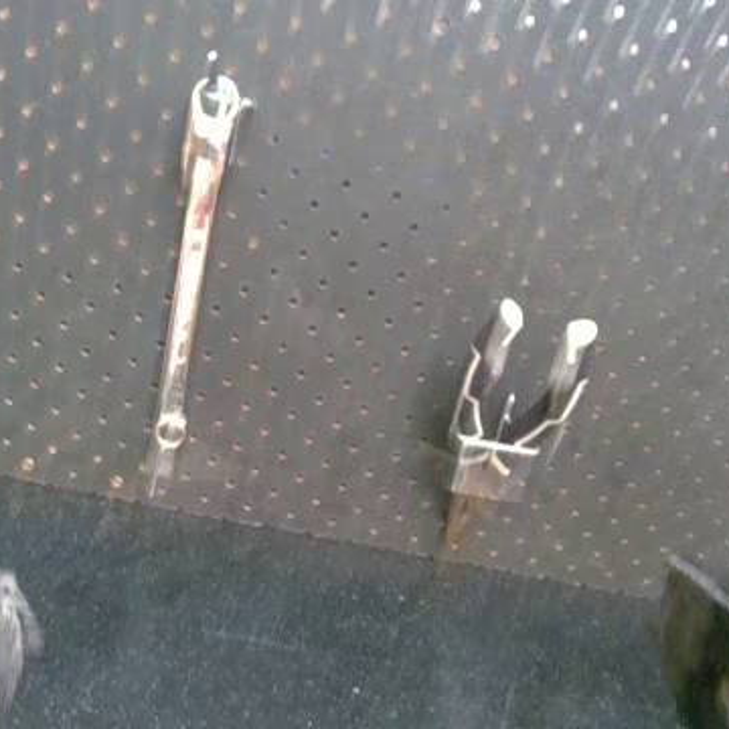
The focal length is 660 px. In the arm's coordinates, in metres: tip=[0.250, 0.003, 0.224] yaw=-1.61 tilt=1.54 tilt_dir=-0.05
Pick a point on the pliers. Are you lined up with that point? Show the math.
Pliers: pixel (493, 470)
Where the gripper would land if lowered straight down: below the picture
Error right in the picture ≈ 0.123 m
Error up in the picture ≈ 0.251 m
Picture right, in the arm's axes = (cos(yaw), sin(yaw)) = (cos(-1.61), sin(-1.61)) = (-0.039, -0.999)
Picture up, in the arm's axes = (-sin(yaw), cos(yaw)) = (0.999, -0.039)
Move = error right × picture right + error up × picture up = 0.123 × (-0.039, -0.999) + 0.251 × (0.999, -0.039) = (0.246, -0.133) m
Target = tip + move = (0.250, 0.003) + (0.246, -0.133) = (0.496, -0.130) m
Distance to move = √(0.246² + (-0.133)²) = 0.280 m
Lined up (within 0.02 m)? 0.280 ≥ 0.02, so no
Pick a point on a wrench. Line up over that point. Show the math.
Wrench: pixel (191, 264)
Where the gripper would land if lowered straight down: below the picture
Error right in the picture ≈ -0.072 m
Error up in the picture ≈ 0.248 m
Picture right, in the arm's axes = (cos(yaw), sin(yaw)) = (cos(-1.61), sin(-1.61)) = (-0.039, -0.999)
Picture up, in the arm's axes = (-sin(yaw), cos(yaw)) = (0.999, -0.039)
Move = error right × picture right + error up × picture up = -0.072 × (-0.039, -0.999) + 0.248 × (0.999, -0.039) = (0.251, 0.062) m
Target = tip + move = (0.250, 0.003) + (0.251, 0.062) = (0.501, 0.065) m
Distance to move = √(0.251² + 0.062²) = 0.259 m
Lined up before moving (within 0.02 m)? 0.259 ≥ 0.02, so no
